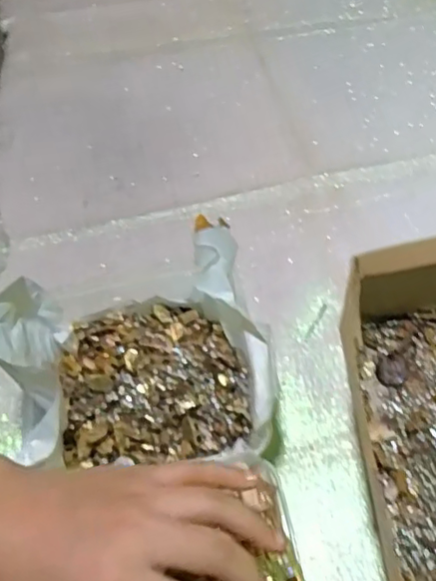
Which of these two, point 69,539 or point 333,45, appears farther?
point 333,45

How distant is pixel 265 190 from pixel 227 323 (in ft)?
0.639

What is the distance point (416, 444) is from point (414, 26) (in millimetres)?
537

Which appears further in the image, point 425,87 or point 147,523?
point 425,87

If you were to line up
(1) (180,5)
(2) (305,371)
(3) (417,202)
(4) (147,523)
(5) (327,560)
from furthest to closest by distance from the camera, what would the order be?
(1) (180,5) → (3) (417,202) → (2) (305,371) → (5) (327,560) → (4) (147,523)

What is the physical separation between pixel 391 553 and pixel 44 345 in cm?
29.6

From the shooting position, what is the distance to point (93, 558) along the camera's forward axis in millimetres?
301

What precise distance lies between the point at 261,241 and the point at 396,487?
250 millimetres

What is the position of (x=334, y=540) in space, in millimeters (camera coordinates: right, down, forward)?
(86, 173, 444)

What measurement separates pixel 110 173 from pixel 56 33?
0.263 meters

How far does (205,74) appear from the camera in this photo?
704 mm

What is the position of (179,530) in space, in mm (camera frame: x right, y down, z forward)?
(-15, 109, 305)

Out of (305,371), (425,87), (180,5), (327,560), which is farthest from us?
(180,5)

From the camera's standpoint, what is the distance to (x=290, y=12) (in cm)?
73.9

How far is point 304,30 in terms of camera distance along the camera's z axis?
0.729 metres

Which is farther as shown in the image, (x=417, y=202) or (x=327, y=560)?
(x=417, y=202)

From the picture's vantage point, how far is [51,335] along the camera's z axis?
499mm

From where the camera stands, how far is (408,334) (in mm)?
502

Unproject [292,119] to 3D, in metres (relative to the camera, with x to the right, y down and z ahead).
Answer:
(0.086, -0.199, 0.647)

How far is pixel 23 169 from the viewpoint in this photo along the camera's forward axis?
25.86 inches

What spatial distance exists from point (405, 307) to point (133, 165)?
0.332 m

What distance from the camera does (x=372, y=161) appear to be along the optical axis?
1.982ft

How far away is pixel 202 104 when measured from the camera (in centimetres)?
67.5
